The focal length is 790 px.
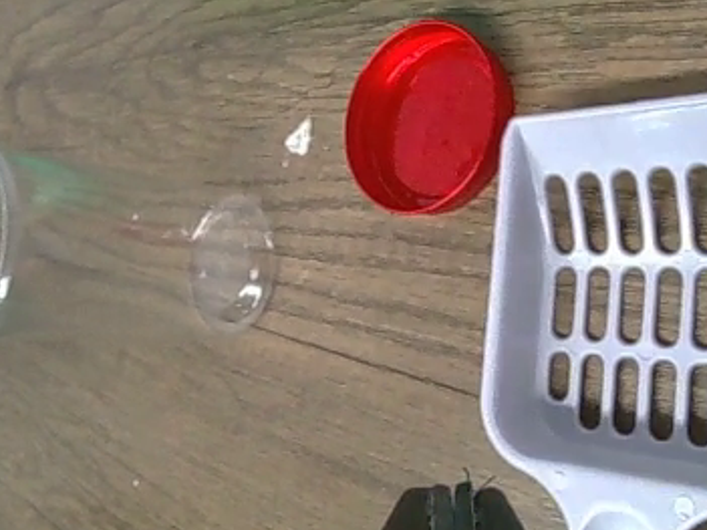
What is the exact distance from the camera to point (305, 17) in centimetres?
32.4

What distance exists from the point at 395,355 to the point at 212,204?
0.126m

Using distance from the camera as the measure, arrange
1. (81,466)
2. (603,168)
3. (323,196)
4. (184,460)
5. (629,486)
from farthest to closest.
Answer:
(81,466) → (184,460) → (323,196) → (603,168) → (629,486)

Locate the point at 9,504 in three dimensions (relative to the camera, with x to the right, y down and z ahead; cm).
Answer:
(-19.7, 13.8, 47.7)

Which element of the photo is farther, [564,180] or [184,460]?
[184,460]

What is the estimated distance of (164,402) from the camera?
374 mm

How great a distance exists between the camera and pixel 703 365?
199 millimetres

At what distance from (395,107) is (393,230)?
44mm

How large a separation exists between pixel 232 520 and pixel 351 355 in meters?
0.097

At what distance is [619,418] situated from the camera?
21.4cm

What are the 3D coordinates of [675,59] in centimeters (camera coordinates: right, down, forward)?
(9.0, -5.7, 21.0)

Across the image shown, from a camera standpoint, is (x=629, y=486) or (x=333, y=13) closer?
(x=629, y=486)

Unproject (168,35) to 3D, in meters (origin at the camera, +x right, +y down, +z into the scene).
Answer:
(-0.090, -0.113, 0.396)

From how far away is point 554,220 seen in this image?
23.2 cm

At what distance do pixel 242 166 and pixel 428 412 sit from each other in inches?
5.60

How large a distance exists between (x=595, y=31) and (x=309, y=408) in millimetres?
172

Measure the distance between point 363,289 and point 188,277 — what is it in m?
0.109

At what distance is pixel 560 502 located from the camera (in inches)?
8.01

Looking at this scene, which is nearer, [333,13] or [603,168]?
[603,168]

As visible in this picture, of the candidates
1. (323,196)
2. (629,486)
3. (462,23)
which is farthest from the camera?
(323,196)

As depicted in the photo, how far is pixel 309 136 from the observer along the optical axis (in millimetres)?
317

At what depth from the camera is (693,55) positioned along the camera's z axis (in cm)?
20.6

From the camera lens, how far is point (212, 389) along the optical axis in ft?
1.147
